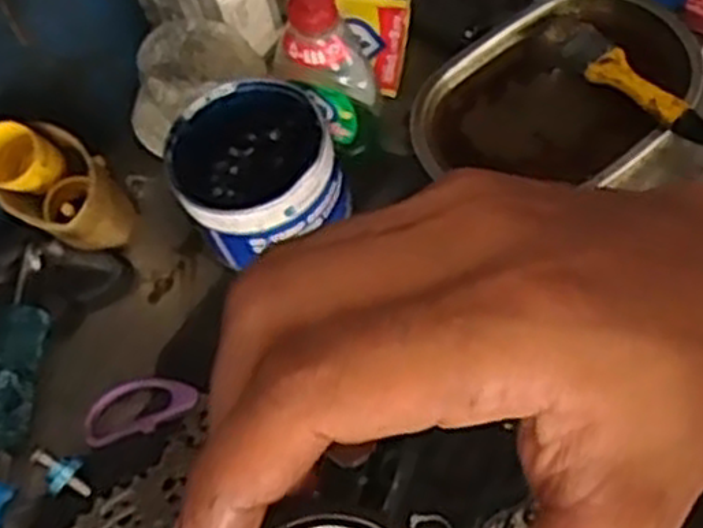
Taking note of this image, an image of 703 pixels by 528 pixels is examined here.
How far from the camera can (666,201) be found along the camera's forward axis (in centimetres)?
23.5

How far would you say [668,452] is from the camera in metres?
0.200

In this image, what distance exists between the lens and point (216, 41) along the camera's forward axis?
67.6 centimetres

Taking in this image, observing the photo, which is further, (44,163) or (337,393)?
(44,163)

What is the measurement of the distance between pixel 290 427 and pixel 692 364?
0.083 m

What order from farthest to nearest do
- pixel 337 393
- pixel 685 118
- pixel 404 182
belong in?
pixel 404 182 > pixel 685 118 > pixel 337 393

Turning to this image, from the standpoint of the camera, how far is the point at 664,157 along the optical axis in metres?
0.646

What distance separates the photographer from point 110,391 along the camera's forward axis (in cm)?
64.9

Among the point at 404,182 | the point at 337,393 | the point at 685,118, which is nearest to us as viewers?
the point at 337,393

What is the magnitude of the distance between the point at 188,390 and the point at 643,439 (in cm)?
47.2

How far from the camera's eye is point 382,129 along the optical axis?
2.340ft

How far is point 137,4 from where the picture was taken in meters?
0.680

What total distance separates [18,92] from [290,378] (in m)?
0.513

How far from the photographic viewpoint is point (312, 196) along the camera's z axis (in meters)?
0.606

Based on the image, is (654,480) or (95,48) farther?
(95,48)

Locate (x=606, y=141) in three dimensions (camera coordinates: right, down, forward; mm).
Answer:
(181, -86, 659)

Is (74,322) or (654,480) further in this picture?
(74,322)

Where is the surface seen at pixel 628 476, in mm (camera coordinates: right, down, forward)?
(58, 44, 198)

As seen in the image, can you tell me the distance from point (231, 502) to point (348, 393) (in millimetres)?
31

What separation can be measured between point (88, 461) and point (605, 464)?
0.491m

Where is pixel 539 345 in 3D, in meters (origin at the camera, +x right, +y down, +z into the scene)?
(0.036, 0.016, 0.182)

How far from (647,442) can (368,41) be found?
0.587 metres

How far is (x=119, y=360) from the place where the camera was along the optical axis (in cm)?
67.9
